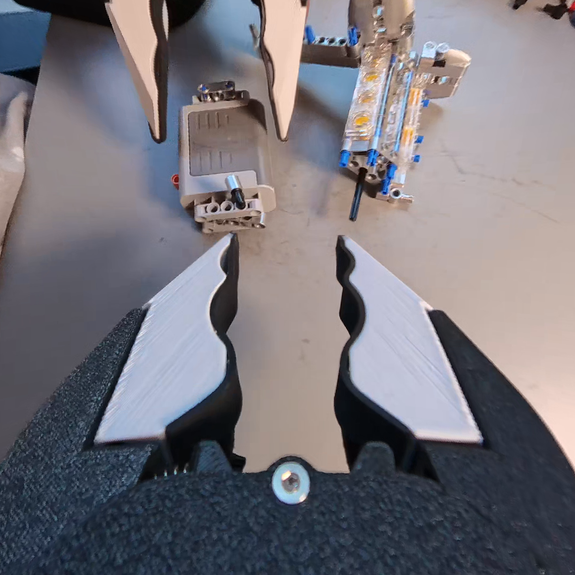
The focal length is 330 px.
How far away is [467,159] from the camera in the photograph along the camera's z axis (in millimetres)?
221

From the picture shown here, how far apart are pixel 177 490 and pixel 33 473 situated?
2.8 cm

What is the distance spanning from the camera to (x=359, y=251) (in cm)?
12.2

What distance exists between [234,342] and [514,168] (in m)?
0.220

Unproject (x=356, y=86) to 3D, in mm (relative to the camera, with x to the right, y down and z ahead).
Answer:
(42, -121, 189)

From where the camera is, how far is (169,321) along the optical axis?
0.295 feet

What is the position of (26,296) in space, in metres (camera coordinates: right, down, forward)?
(-0.162, 0.004, 0.206)

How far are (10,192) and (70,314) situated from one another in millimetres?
91

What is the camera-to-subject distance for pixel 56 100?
0.800 ft

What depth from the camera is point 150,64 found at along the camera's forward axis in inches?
6.49

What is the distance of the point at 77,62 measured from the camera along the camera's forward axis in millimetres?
253

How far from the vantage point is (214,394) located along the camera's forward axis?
0.071 metres

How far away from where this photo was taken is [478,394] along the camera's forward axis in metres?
0.071

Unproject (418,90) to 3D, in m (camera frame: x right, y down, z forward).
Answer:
(0.086, -0.129, 0.204)

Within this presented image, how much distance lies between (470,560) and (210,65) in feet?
1.004

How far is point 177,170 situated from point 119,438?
0.663ft

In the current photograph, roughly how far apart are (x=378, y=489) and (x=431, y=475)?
14mm

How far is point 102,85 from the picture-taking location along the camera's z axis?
0.247 meters
